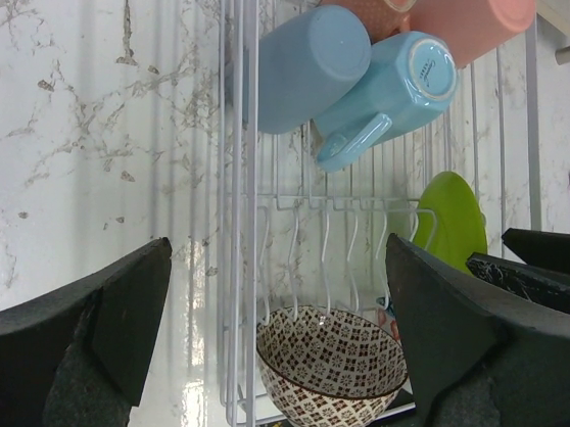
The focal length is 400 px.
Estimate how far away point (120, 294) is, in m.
0.103
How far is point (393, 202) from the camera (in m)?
0.444
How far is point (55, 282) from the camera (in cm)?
28.4
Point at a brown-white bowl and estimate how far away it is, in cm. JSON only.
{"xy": [333, 370], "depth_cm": 34.1}
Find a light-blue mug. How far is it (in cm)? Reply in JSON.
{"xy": [406, 88], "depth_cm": 28.0}
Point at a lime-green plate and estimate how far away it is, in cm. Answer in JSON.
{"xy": [461, 236], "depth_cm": 31.8}
